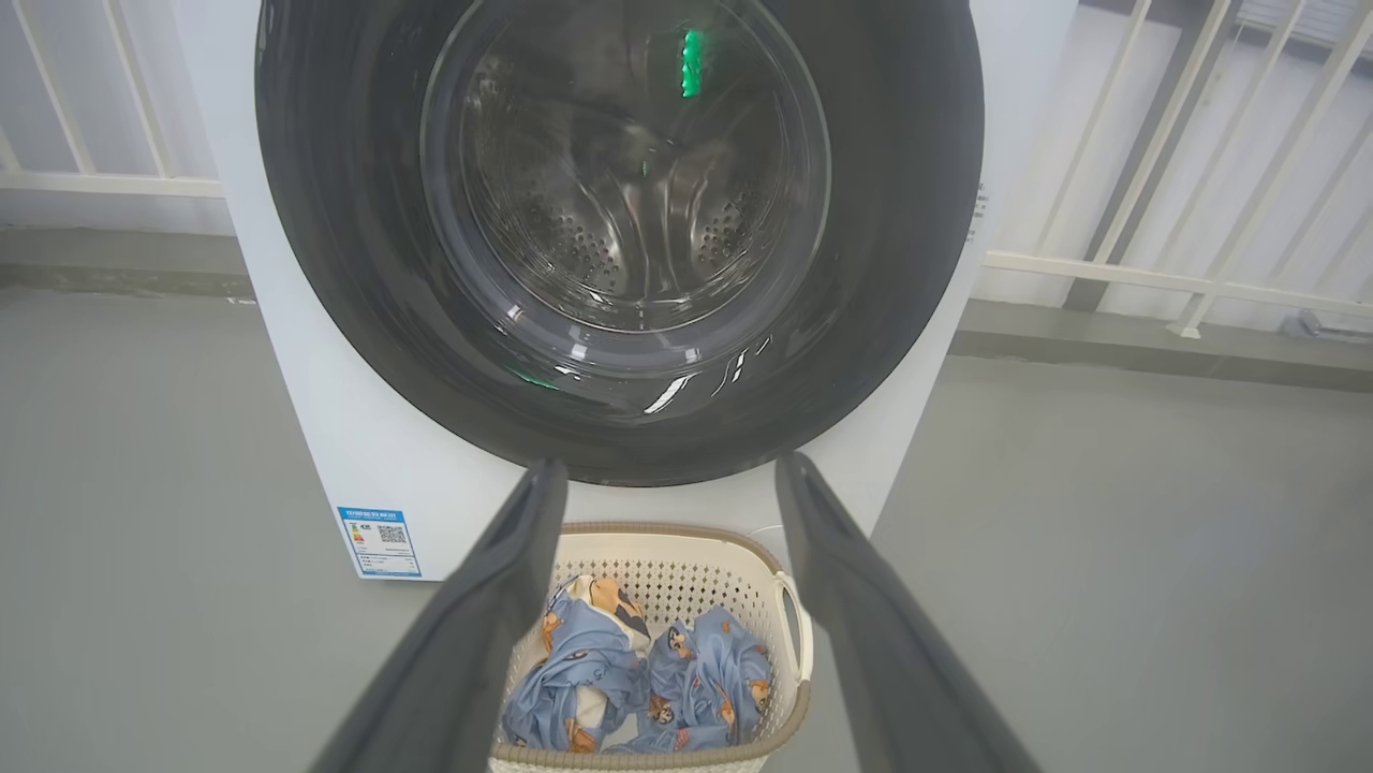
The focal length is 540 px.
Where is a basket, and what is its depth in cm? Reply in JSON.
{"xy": [687, 537], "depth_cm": 56.2}
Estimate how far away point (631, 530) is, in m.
0.559
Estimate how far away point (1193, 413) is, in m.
1.128
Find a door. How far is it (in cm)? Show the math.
Pixel: (901, 270)
Edges: (290, 243), (964, 243)
Apparent span = 964 - 290 = 674 px
True span ≈ 46.6 cm
Distance from the camera = focal length · true span / apparent span = 540 · 46.6 / 674 = 37.3 cm
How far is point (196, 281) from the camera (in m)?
1.182
